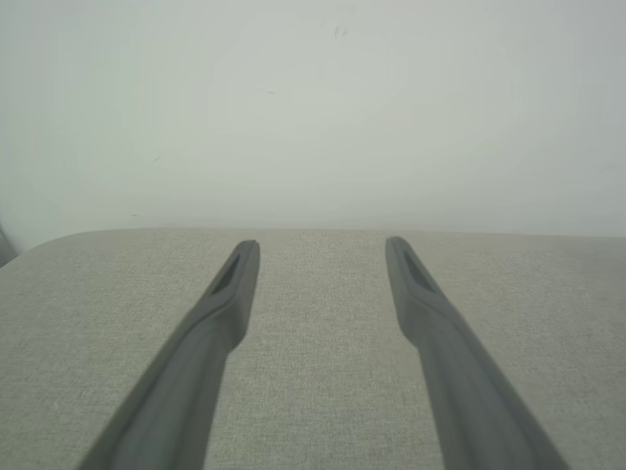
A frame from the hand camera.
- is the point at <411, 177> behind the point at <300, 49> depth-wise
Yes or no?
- Yes.
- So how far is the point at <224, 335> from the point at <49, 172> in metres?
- 0.724 m.
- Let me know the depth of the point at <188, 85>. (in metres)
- 0.523 m.
